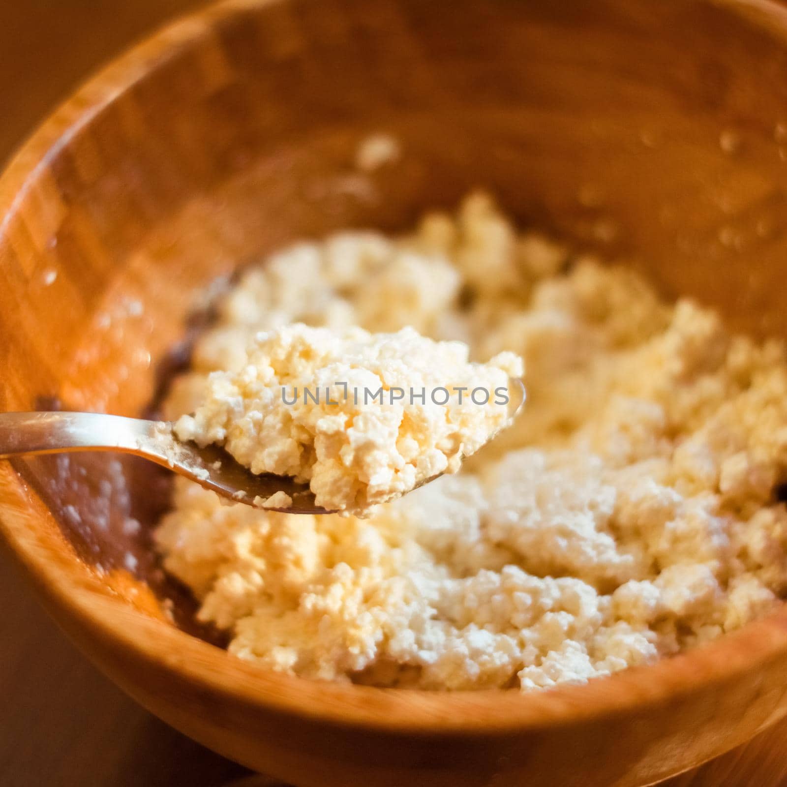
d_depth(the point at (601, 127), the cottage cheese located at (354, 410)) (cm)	7
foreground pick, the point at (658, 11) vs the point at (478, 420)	point at (478, 420)
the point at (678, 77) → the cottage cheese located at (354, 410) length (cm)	12
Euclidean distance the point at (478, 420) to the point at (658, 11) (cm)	11
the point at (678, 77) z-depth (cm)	27
